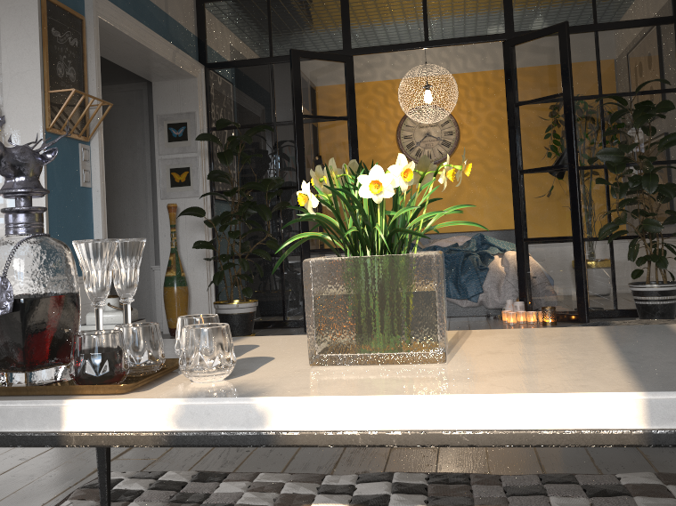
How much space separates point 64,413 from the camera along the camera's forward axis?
3.54 feet

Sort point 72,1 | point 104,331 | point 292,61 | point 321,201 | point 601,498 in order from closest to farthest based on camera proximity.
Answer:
point 104,331
point 321,201
point 601,498
point 72,1
point 292,61

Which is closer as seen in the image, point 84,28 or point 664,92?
point 84,28

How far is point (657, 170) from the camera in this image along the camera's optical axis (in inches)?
236

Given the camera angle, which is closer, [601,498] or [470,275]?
[601,498]

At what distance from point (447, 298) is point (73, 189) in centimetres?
365

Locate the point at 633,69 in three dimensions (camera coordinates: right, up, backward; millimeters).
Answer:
(2370, 1476, -6394)

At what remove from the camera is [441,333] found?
1234mm

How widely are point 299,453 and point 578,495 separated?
37.9 inches

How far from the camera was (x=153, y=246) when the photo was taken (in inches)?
282

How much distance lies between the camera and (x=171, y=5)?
20.6ft

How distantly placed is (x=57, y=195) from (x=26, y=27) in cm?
93

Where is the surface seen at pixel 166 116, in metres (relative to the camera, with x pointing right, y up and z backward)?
(-1.51, 1.20, -6.82)

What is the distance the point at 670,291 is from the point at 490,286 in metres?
1.51

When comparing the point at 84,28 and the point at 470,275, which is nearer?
the point at 84,28

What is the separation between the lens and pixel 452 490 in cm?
220

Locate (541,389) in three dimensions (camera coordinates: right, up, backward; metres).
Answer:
(0.25, -0.17, -1.01)

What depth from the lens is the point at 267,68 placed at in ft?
22.4

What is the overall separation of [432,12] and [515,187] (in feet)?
5.37

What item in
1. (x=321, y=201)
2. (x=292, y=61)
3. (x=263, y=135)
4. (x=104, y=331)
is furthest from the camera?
(x=263, y=135)

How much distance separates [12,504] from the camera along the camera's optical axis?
2.28 metres

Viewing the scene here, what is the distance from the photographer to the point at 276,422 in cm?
103

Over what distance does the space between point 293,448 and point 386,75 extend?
717cm
